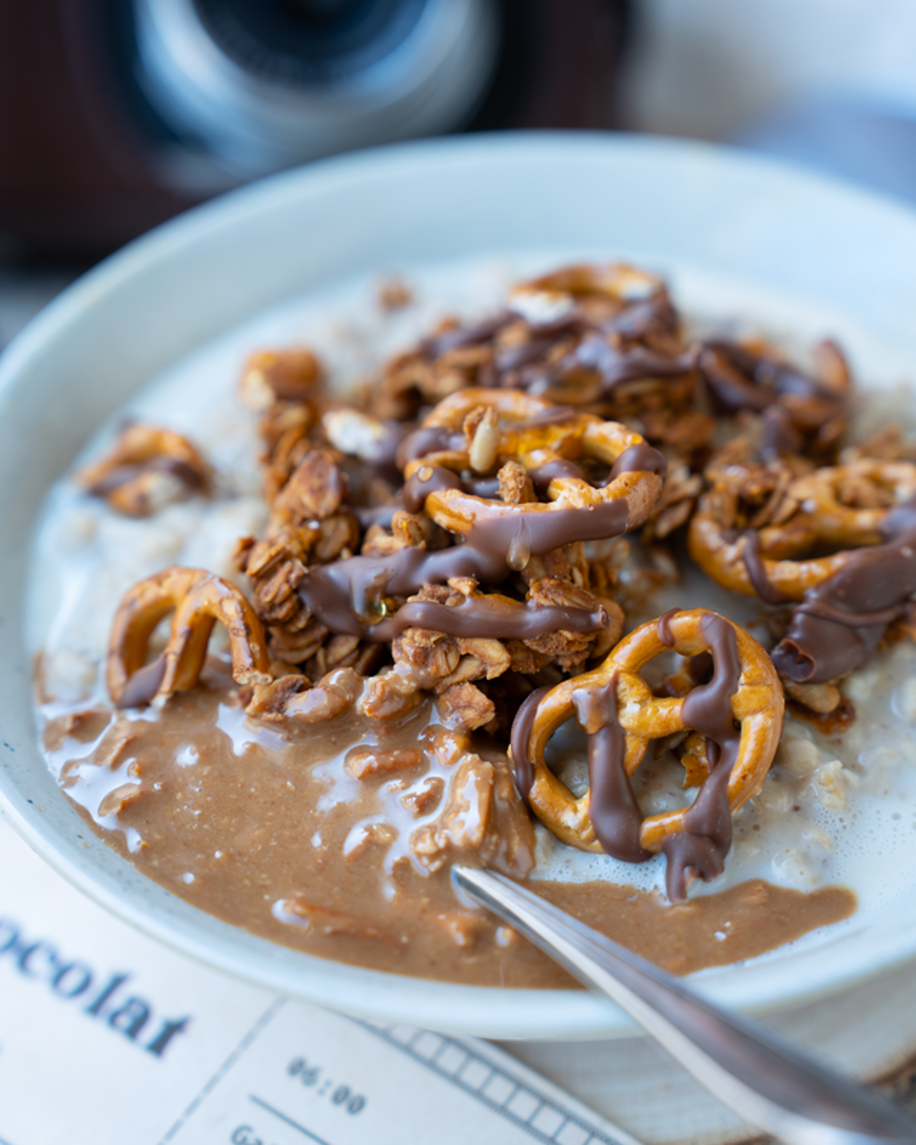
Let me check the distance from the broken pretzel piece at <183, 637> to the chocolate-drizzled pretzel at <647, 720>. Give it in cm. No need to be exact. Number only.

8

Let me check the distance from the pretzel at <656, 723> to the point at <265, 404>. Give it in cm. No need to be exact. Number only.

11

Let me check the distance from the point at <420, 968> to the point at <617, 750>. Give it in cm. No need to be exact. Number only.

4

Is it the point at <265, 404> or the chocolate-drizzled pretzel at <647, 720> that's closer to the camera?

chocolate-drizzled pretzel at <647, 720>

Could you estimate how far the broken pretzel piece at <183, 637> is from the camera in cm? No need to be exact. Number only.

26

